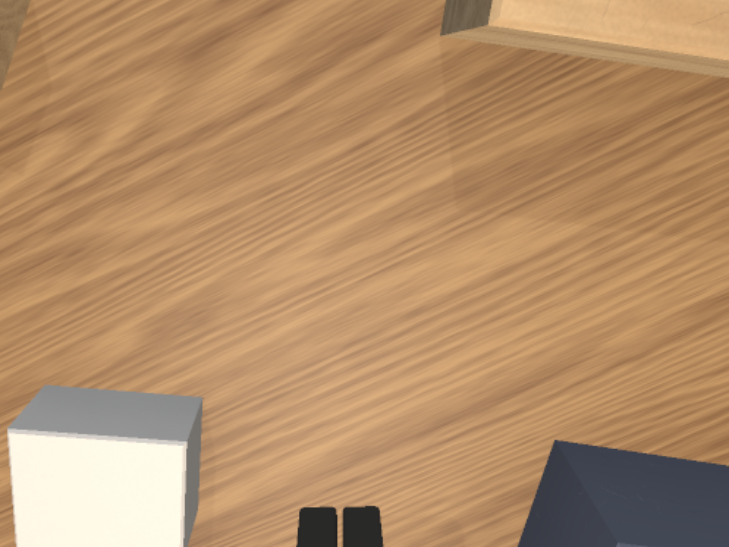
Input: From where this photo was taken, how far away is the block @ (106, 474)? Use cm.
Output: 15.5 cm
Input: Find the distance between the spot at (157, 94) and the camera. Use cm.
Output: 14.9 cm
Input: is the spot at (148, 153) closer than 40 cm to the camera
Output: yep
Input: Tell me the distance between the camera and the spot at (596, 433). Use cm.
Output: 18.8 cm
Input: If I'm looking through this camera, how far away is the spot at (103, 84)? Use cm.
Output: 14.8 cm
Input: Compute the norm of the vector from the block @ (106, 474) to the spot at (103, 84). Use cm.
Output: 9.6 cm
